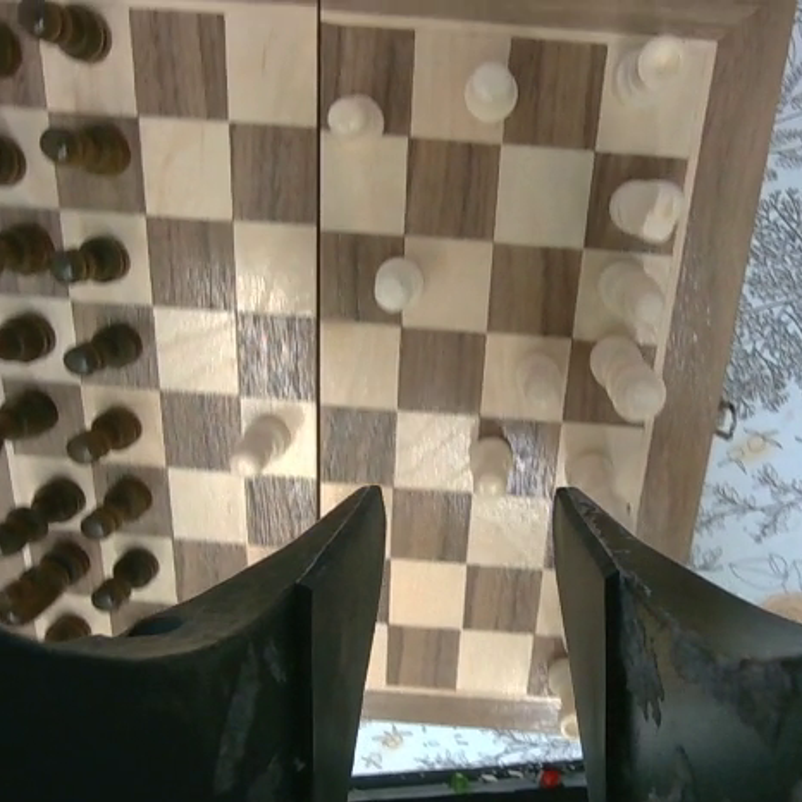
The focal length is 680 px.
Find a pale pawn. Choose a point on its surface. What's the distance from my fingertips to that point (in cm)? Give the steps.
Where the fingertips would meet: pixel (463, 508), depth: about 14.9 cm
Pale pawn: pixel (646, 207), depth: about 18.7 cm
Ahead = object depth - fingertip depth = 18.7 - 14.9 = 3.8 cm
Right of the fingertips: about 5.0 cm
Down from the fingertips: about -7.9 cm
Straight-line distance = sqrt(ahead^2 + right^2 + down^2) = sqrt(3.8^2 + 5.0^2 + (-7.9)^2) = 10.1 cm
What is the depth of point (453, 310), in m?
0.232
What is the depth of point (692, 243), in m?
0.223
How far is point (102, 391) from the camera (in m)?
0.245
